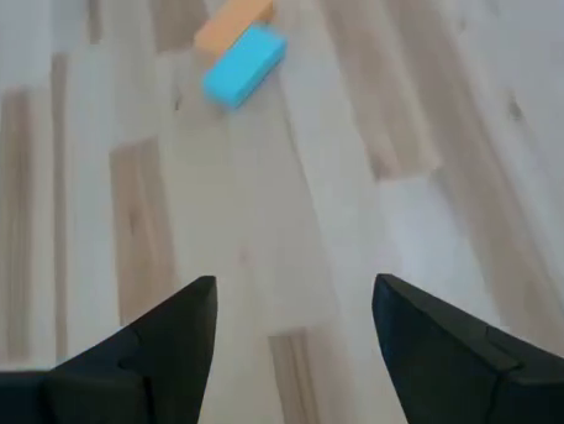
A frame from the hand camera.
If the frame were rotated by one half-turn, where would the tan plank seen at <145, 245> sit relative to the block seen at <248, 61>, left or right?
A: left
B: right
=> B
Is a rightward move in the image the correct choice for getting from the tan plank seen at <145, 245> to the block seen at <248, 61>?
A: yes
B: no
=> A
